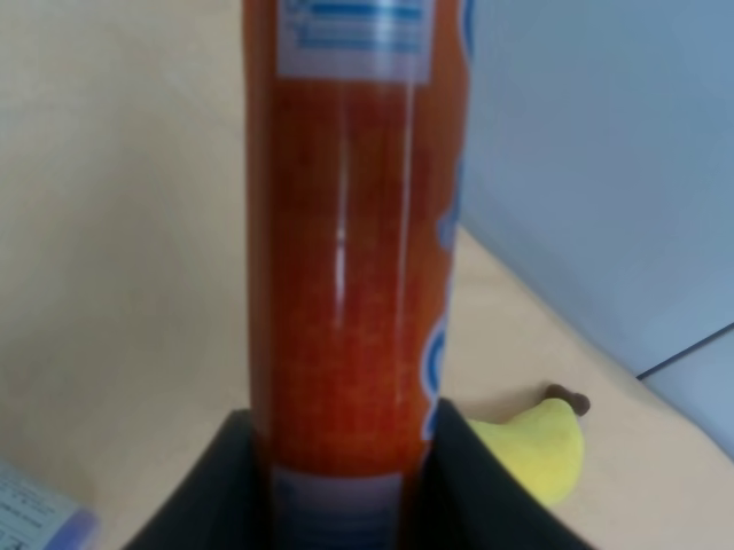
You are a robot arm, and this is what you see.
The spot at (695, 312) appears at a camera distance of 395 mm.
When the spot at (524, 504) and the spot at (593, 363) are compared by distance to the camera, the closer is the spot at (524, 504).
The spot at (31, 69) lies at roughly 409 mm from the camera.
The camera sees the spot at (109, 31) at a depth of 443 mm.
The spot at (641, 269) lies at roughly 403 mm from the camera.
